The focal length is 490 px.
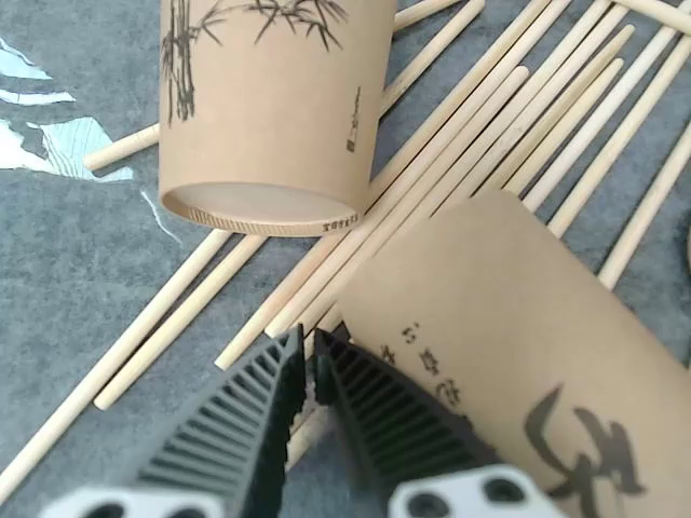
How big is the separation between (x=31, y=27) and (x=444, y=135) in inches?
5.05

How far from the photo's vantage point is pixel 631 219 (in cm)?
14.6

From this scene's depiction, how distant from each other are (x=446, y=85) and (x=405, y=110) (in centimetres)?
1.5

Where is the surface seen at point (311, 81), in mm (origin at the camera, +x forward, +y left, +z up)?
(93, 5, 33)

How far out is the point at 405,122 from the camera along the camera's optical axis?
149 millimetres

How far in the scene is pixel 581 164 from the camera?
0.146 meters

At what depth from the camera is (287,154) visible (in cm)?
9.2

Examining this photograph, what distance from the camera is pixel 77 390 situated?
132mm

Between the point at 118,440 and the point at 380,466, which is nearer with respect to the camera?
the point at 380,466

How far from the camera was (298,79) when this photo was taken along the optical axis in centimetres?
9.2

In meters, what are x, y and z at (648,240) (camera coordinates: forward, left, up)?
(0.147, -0.093, 0.004)

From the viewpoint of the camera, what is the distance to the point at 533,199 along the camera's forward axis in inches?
5.55

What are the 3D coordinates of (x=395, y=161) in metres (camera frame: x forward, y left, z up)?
(0.146, -0.017, 0.028)

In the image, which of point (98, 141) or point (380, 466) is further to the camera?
point (98, 141)

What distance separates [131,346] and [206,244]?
0.112 feet

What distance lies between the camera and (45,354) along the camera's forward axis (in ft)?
0.442

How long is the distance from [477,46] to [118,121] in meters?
0.112

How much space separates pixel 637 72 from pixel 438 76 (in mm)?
60

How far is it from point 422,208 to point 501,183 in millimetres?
25

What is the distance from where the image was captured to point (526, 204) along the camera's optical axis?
0.142 metres
